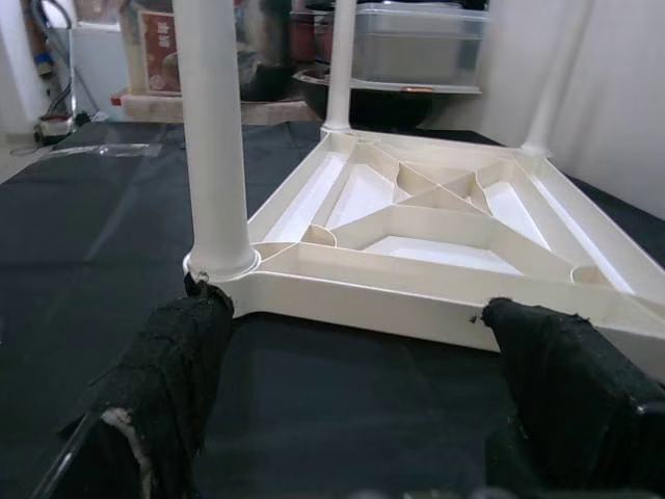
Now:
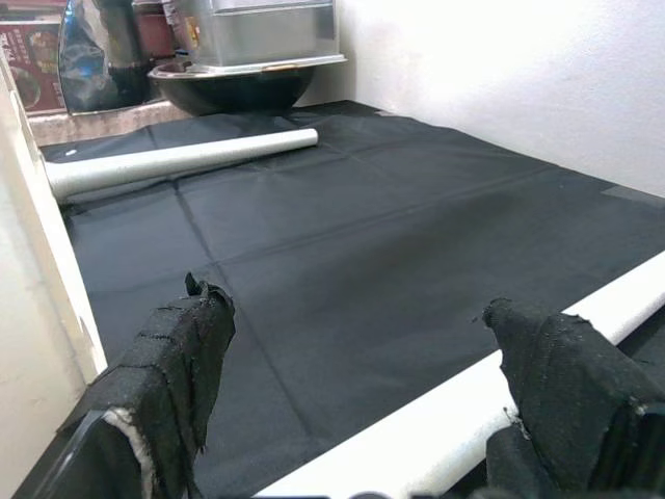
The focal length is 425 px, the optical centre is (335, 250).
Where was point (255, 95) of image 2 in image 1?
[384, 110]
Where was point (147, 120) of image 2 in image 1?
[278, 116]
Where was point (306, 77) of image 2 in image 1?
[436, 102]
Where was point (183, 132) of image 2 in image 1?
[316, 134]
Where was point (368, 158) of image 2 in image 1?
hidden
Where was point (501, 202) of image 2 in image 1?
hidden
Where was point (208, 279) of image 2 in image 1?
hidden
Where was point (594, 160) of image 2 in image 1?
out of view
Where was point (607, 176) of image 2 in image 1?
out of view
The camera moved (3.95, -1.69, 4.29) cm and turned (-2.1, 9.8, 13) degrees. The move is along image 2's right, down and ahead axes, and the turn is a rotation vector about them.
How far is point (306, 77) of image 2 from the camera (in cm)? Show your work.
In image 1: (436, 102)
Lens distortion: small
Corrected for the turn = (436, 102) rotated by (2.1, -9.8, -13) degrees = (326, 77)
Disparity in x = 326 − 306 = 20 px
Pixels from centre = 326 − 335 = -9 px
Depth = (focal length × move right − pixels from centre × move ahead) ÷ disparity = (425 × 3.95 − (-9) × 4.29) ÷ 20 = (1678.75 − (-38.61)) ÷ 20 = 1717.36 ÷ 20 = 85.9 cm
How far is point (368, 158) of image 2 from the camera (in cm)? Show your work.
In image 1: hidden, so can't triangulate
Depth ≈ 60.0 cm
